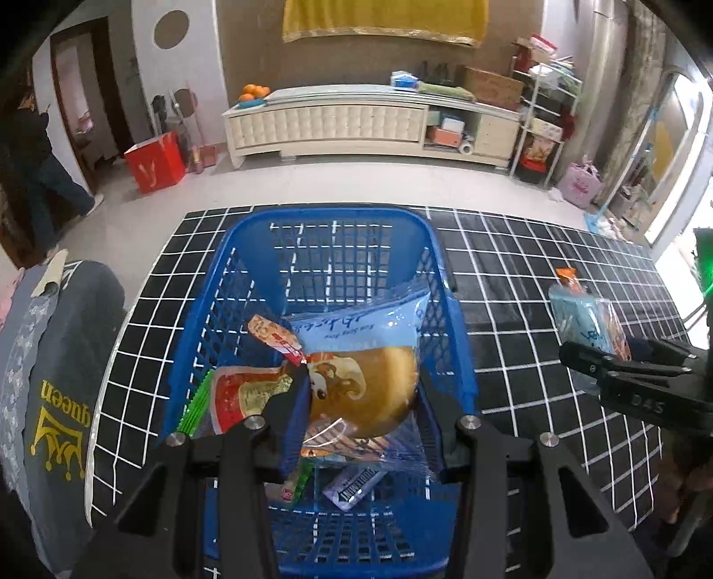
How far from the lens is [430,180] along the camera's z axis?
133.6cm

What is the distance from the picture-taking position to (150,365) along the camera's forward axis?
0.264 metres

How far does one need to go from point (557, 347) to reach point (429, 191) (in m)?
1.158

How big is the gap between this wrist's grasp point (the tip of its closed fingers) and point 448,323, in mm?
67

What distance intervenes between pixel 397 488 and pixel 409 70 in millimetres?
1909

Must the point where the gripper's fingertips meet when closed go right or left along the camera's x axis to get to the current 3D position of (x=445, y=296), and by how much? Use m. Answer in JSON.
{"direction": "right", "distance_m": 0.056}

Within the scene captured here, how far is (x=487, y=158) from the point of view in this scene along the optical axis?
1.408 m

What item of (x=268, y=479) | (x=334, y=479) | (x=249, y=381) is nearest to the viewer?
(x=268, y=479)

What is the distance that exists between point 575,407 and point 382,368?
303 millimetres

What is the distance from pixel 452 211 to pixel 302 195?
0.964 m

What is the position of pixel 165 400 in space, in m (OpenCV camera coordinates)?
(-0.224, 0.117, 0.241)

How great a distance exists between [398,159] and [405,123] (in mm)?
240

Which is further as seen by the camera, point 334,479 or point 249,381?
point 334,479

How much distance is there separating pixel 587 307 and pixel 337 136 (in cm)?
153.9

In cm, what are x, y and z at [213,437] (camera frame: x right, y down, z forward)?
(-4.8, 4.6, 7.2)

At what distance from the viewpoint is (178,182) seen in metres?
1.415

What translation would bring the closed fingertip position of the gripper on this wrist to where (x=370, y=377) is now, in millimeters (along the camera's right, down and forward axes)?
(4, -4, -25)

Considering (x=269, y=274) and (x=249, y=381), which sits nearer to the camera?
(x=249, y=381)

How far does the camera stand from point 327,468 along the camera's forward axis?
8.44 inches

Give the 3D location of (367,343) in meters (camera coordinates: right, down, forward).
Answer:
(0.003, 0.019, 0.113)

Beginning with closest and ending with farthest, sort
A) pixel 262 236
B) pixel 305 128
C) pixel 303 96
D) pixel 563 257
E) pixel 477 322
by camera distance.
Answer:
pixel 262 236 → pixel 477 322 → pixel 563 257 → pixel 303 96 → pixel 305 128

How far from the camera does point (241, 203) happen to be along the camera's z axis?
1213 mm

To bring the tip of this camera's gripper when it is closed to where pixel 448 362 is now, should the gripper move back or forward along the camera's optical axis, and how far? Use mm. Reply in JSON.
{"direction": "forward", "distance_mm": 26}

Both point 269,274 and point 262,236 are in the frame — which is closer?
point 262,236

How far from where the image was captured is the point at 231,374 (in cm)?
15.1

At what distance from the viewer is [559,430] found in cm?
22.3

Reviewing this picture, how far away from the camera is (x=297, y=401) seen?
0.094 m
